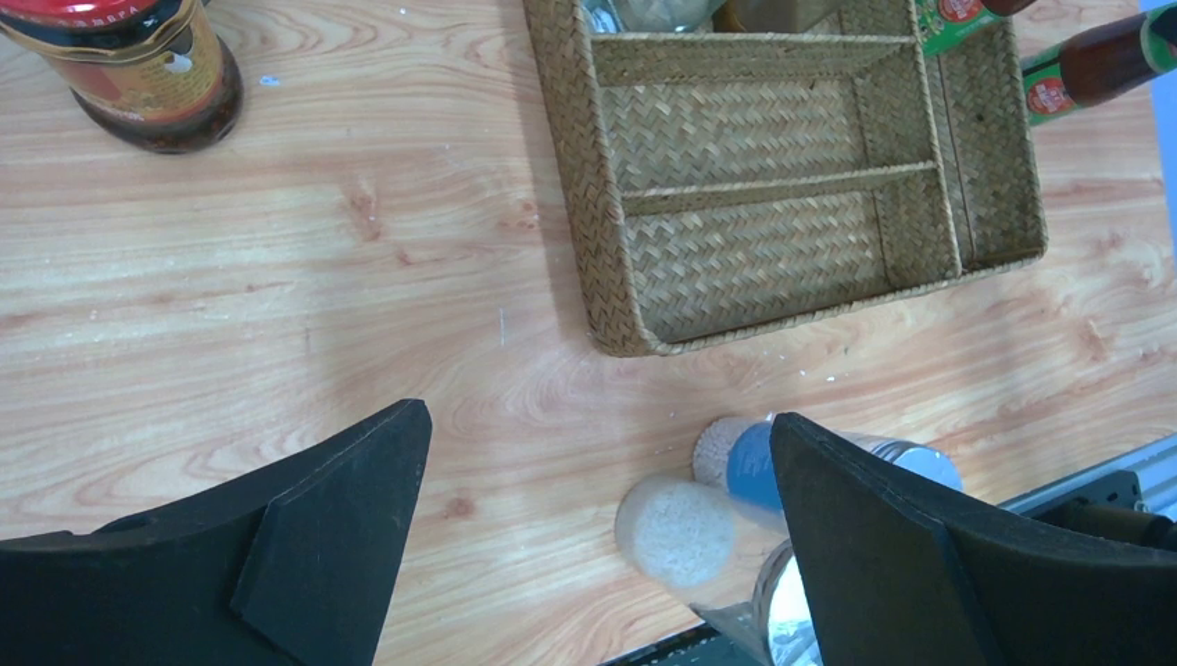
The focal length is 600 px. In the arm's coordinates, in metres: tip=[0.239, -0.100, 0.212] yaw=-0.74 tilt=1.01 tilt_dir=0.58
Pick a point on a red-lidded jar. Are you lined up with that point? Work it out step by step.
Red-lidded jar: pixel (145, 63)
Spot straight below the gripper: (465, 400)
Error right in the picture ≈ -0.132 m
Error up in the picture ≈ 0.115 m
Picture right, in the arm's axes = (cos(yaw), sin(yaw)) = (cos(-0.74), sin(-0.74)) = (0.738, -0.674)
Picture up, in the arm's axes = (-sin(yaw), cos(yaw)) = (0.674, 0.738)
Move = error right * picture right + error up * picture up = -0.132 * (0.738, -0.674) + 0.115 * (0.674, 0.738) = (-0.020, 0.174) m
New position = tip + move = (0.239, -0.100) + (-0.020, 0.174) = (0.219, 0.074) m
Length of the move = sqrt((-0.020)^2 + 0.174^2) = 0.175 m
Lined up (within 0.02 m)? 0.175 >= 0.02, so no
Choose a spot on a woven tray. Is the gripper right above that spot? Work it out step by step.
Woven tray: pixel (859, 221)
Spot straight below the gripper: (465, 400)
Error right in the picture ≈ 0.289 m
Error up in the picture ≈ 0.140 m
Picture right, in the arm's axes = (cos(yaw), sin(yaw)) = (cos(-0.74), sin(-0.74)) = (0.738, -0.674)
Picture up, in the arm's axes = (-sin(yaw), cos(yaw)) = (0.674, 0.738)
Move = error right * picture right + error up * picture up = 0.289 * (0.738, -0.674) + 0.140 * (0.674, 0.738) = (0.308, -0.091) m
New position = tip + move = (0.239, -0.100) + (0.308, -0.091) = (0.547, -0.191) m
Length of the move = sqrt(0.308^2 + (-0.091)^2) = 0.321 m
Lined up (within 0.02 m)? 0.321 >= 0.02, so no
